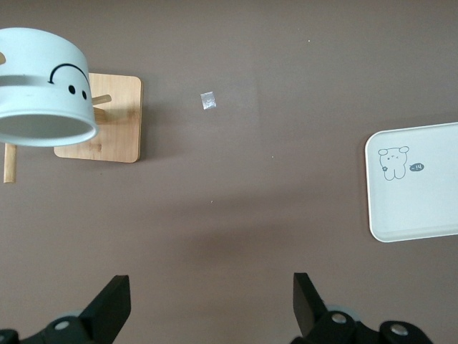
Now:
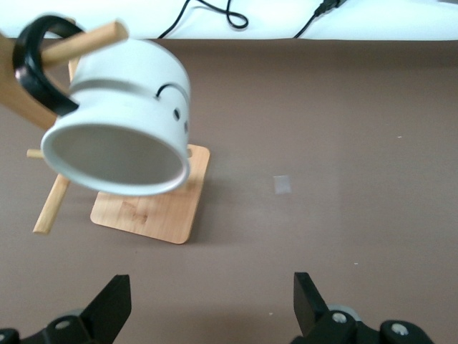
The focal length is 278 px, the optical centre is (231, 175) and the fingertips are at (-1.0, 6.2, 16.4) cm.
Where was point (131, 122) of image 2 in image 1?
[37, 110]
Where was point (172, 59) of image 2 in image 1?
[56, 40]
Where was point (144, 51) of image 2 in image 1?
[29, 42]
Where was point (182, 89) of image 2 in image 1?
[72, 64]
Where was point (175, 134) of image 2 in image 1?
[75, 106]
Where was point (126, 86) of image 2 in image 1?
[24, 79]
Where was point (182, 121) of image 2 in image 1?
[79, 92]
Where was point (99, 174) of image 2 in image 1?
[37, 135]
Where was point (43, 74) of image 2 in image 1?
out of view
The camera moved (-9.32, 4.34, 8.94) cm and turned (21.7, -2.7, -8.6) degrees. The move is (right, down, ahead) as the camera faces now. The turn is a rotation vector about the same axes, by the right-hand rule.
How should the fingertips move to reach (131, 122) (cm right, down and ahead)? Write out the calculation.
Match in image 1: (37, 110)
Lens distortion: small
Corrected for the turn = (37, 110) rotated by (-21.7, 2.7, 8.6) degrees = (65, 191)
Shift in y = 191 - 122 = 69 px
Pixels from centre = 191 - 175 = 16 px
Depth = (focal length × move down - pixels from centre × move ahead) / shift = (278 × 4.34 - 16 × 8.94) / 69 = (1206.52 - 143.04) / 69 = 1063.48 / 69 = 15.4 cm
Right of the camera = (x - centre x) × depth / focal length = (131 - 231) × 15.4 / 278 = -5.5 cm
Down from the camera = (y - centre y) × depth / focal length = (122 - 175) × 15.4 / 278 = -2.9 cm
From the fingertips = (right, down, depth) - fingertips = (-5.5, -2.9, 15.4) - (-1.0, 6.2, 16.4) = (-4.5, -9.1, -1.0) cm
Between the fingers? no
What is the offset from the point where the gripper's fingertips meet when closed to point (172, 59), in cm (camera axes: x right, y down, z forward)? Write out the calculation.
Match in image 1: (56, 40)
Lens distortion: small
Corrected for the turn = (56, 40) rotated by (-21.7, 2.7, 8.6) degrees = (103, 136)
Shift in y = 136 - 59 = 77 px
Pixels from centre = 136 - 175 = -39 px
Depth = (focal length × move down - pixels from centre × move ahead) / shift = (278 × 4.34 - (-39) × 8.94) / 77 = (1206.52 - (-348.66)) / 77 = 1555.18 / 77 = 20.2 cm
Right of the camera = (x - centre x) × depth / focal length = (172 - 231) × 20.2 / 278 = -4.3 cm
Down from the camera = (y - centre y) × depth / focal length = (59 - 175) × 20.2 / 278 = -8.4 cm
From the fingertips = (right, down, depth) - fingertips = (-4.3, -8.4, 20.2) - (-1.0, 6.2, 16.4) = (-3.3, -14.6, 3.8) cm
Between the fingers? no
